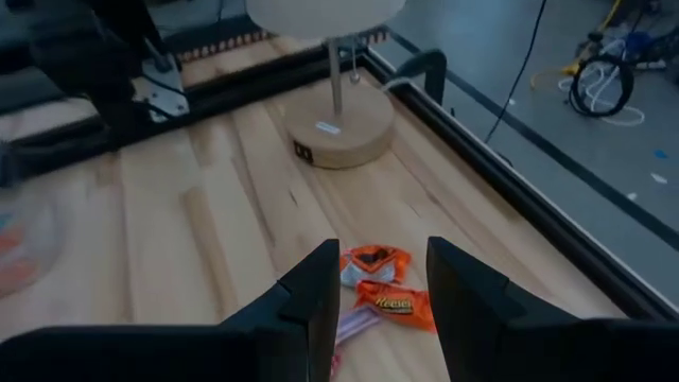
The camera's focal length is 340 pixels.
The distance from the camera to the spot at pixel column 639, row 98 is 69 inches.
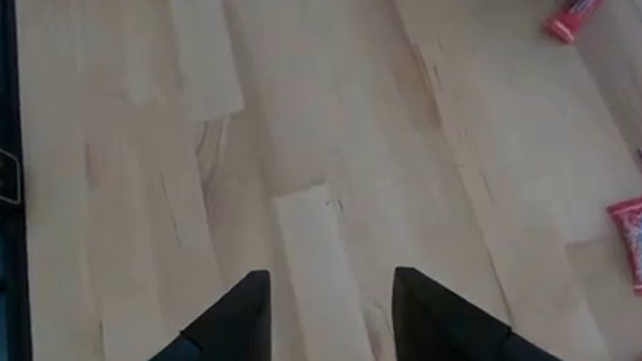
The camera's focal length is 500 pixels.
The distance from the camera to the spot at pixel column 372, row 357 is 13 inches.
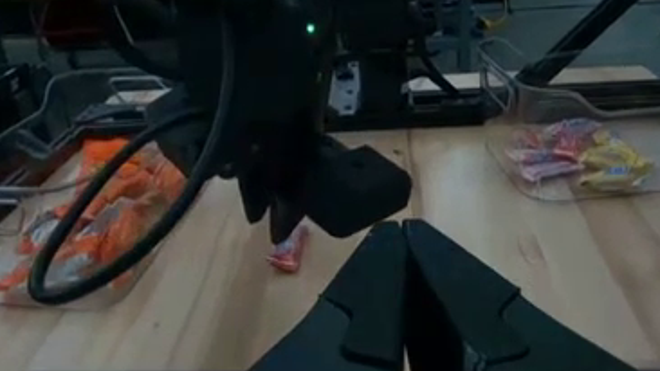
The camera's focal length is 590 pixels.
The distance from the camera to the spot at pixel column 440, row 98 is 27 inches.
